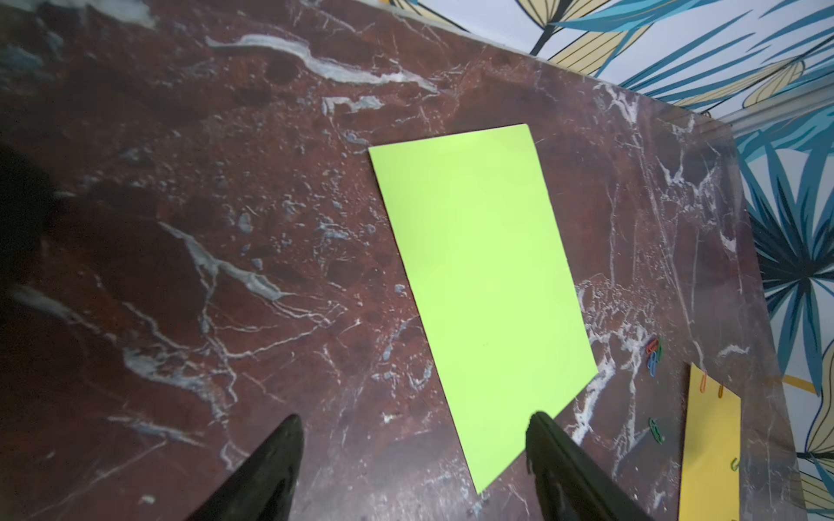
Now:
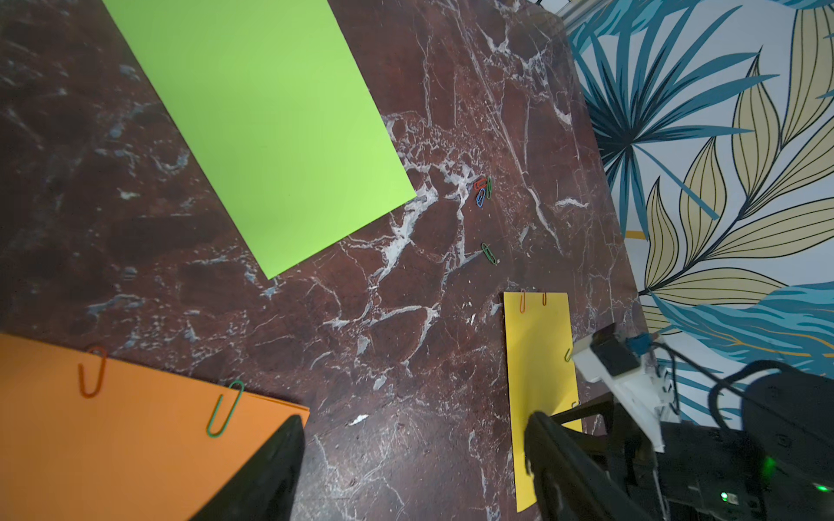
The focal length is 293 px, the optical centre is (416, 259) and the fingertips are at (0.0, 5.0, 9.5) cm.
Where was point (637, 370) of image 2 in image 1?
out of view
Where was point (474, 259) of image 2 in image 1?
[642, 440]
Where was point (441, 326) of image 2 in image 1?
out of view
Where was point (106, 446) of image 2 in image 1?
out of view
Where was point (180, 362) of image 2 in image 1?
out of view
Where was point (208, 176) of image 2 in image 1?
[443, 386]
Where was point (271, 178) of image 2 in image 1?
[487, 378]
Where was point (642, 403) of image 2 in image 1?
out of view
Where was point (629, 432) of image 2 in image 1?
out of view
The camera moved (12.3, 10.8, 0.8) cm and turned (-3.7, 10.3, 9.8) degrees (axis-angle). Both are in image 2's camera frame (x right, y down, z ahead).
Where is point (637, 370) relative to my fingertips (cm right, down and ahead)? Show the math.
Match in image 1: out of view, so can't triangulate
Depth: about 24.4 cm
Right of the camera: about 18.5 cm
Down from the camera: about 8.7 cm
Offset = (right, down, depth) - fingertips = (18.5, 8.7, 24.4) - (0.0, 5.0, 9.5) = (18.5, 3.7, 14.9) cm
Would the fingertips close on that exact spot? no
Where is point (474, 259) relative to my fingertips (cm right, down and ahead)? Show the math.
Match in image 1: (642, 440)
Lens distortion: small
Without the rotation = (642, 440) rotated by (3.7, -10.3, -9.8) degrees = (584, 366)
Shift in x = 584 - 474 = 110 px
Pixels from centre = 584 - 416 = 168 px
Depth = (focal length * move right - pixels from centre * move ahead) / shift = (293 * 12.3 - 168 * 0.8) / 110 = (3603.9 - 134.4) / 110 = 3469.5 / 110 = 31.5 cm
Right of the camera = (x - centre x) * depth / focal length = (474 - 416) * 31.5 / 293 = 6.2 cm
Down from the camera = (y - centre y) * depth / focal length = (259 - 259) * 31.5 / 293 = 0.0 cm
Offset = (right, down, depth) - fingertips = (6.2, 0.0, 31.5) - (0.0, 5.0, 9.5) = (6.2, -5.0, 22.0) cm
Would the fingertips close on that exact spot? no
